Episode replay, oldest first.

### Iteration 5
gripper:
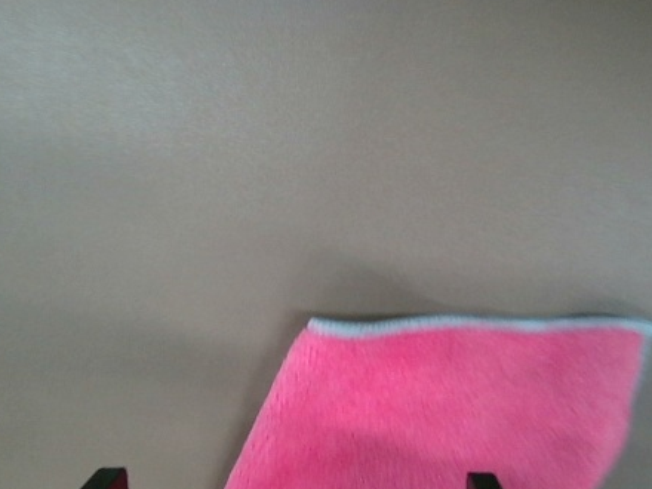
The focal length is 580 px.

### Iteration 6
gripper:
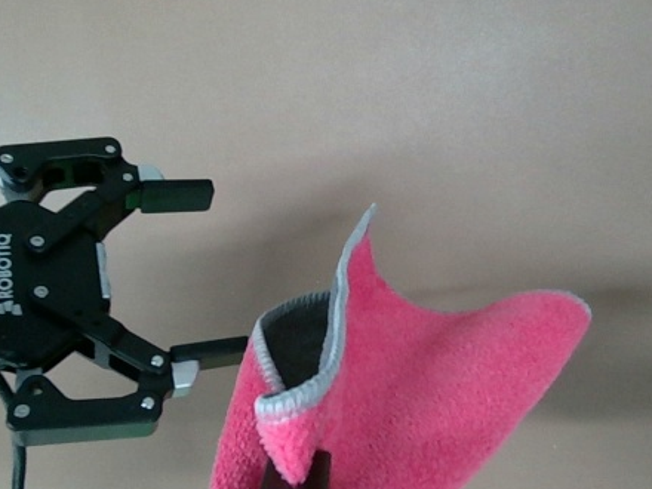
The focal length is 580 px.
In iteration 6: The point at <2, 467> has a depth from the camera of 644 mm.
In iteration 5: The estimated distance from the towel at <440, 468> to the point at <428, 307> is 70 mm.
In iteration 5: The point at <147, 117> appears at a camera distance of 247 mm.
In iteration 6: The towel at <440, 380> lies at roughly 206 mm from the camera.
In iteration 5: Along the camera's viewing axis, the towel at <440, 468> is 243 mm out.
